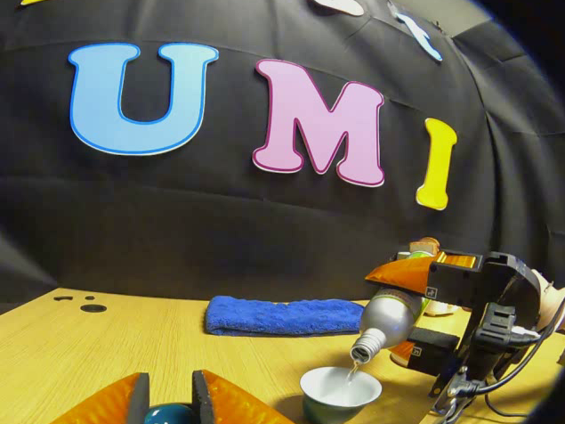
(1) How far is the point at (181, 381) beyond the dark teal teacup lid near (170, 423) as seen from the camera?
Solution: 0.164 meters
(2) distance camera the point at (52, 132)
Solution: 0.427 meters
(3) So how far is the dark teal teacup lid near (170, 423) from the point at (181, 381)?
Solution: 0.207 meters
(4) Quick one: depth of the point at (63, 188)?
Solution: 0.455 meters
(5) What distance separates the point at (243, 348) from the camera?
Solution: 0.381 meters
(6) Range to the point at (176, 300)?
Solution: 0.585 meters
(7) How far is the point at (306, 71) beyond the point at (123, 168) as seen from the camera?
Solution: 0.148 meters
